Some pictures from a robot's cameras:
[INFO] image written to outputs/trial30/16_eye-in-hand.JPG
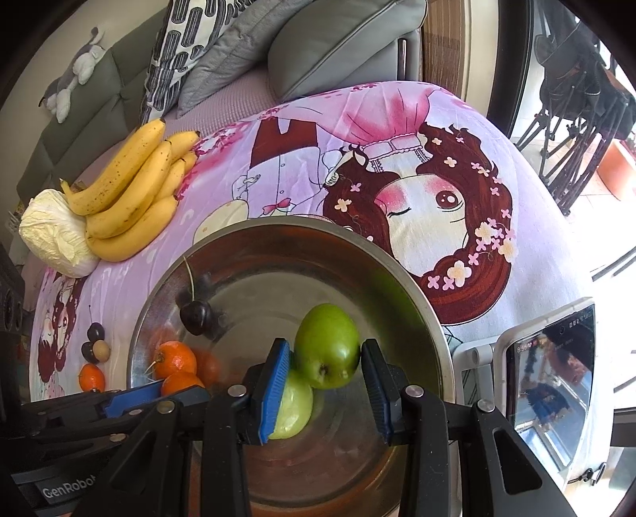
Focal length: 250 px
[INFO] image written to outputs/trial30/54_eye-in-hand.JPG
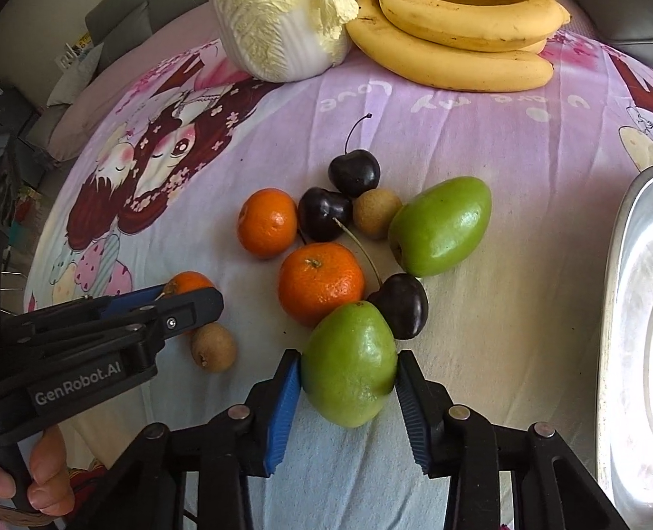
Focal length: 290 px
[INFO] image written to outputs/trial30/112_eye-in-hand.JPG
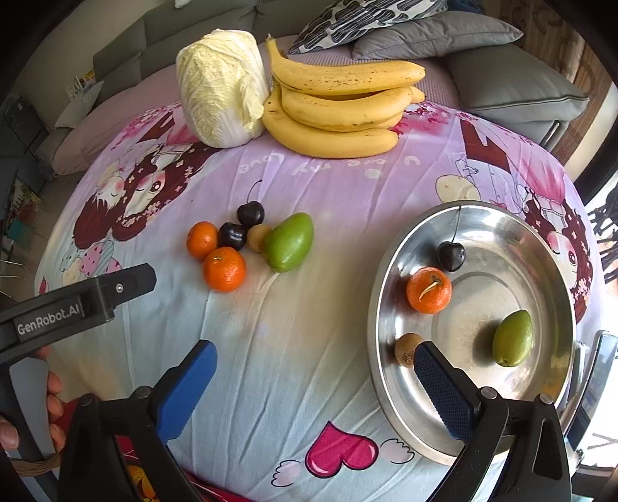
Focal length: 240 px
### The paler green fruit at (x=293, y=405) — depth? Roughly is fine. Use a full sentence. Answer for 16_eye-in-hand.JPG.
Measured from the camera, the paler green fruit at (x=293, y=405) is 12 cm away.

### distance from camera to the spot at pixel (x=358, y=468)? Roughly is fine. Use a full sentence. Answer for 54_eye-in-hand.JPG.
The distance between the lens and the spot at pixel (x=358, y=468) is 11 cm.

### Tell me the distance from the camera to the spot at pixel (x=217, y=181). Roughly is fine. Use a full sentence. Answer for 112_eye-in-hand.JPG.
Looking through the camera, the spot at pixel (x=217, y=181) is about 26 cm away.

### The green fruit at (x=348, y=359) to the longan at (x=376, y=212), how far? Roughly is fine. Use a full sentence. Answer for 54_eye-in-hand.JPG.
The green fruit at (x=348, y=359) and the longan at (x=376, y=212) sit about 7 cm from each other.

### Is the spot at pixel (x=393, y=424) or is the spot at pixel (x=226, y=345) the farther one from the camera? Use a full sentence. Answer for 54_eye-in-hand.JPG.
Out of the spot at pixel (x=393, y=424) and the spot at pixel (x=226, y=345), the one further from the camera is the spot at pixel (x=226, y=345).

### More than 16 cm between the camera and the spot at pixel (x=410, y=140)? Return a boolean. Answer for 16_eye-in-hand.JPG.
true

